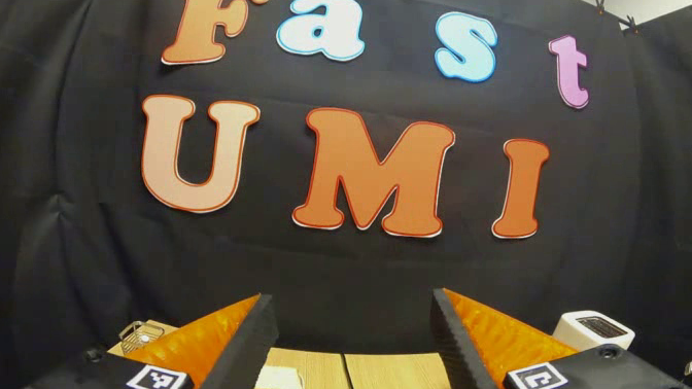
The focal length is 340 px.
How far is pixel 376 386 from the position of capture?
0.592 meters

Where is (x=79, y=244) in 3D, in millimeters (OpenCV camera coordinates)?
(-711, 187, 667)

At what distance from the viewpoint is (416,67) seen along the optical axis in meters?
0.772

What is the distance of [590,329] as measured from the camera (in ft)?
1.687

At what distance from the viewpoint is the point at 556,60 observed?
0.809 metres

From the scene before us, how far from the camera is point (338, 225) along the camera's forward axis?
0.743m

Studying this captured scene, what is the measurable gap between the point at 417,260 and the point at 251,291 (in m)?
0.402

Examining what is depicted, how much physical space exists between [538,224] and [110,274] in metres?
1.190

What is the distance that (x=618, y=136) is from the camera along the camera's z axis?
81.5 centimetres

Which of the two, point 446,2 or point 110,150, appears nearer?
point 110,150

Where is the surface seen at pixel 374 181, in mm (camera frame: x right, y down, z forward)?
(64, -32, 746)

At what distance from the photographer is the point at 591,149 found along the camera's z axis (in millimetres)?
804

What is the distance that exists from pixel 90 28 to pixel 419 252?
1192 millimetres

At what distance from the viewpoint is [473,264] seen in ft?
2.524

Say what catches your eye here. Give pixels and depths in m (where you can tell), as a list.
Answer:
- sandwich (275, 386): 0.508 m
- wire rack (141, 333)
- white toaster (592, 330)

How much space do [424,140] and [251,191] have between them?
42.6 centimetres
